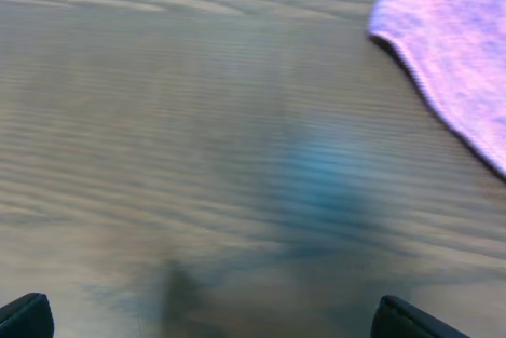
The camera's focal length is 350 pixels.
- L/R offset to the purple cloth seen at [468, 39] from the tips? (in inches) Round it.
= 7 right
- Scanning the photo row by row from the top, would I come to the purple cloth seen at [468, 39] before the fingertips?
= yes
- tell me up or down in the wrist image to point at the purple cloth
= up
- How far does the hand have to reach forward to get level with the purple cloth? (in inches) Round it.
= 8
